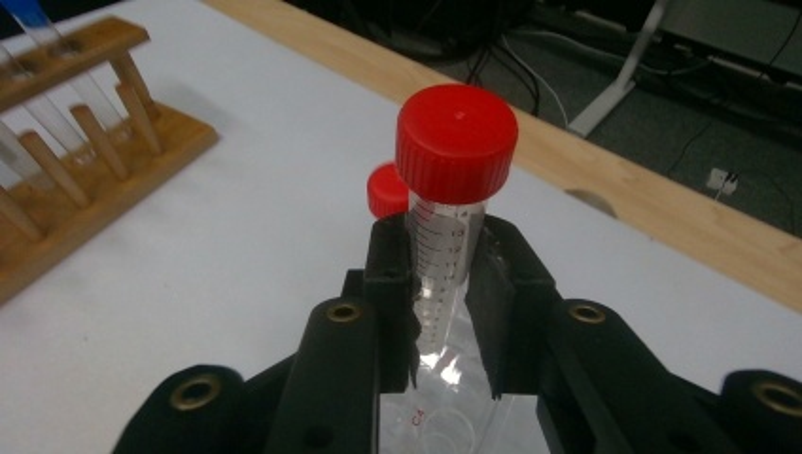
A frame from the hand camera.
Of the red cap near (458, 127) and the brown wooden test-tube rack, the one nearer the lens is the red cap.
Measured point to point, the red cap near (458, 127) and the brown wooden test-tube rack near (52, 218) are 30cm apart.
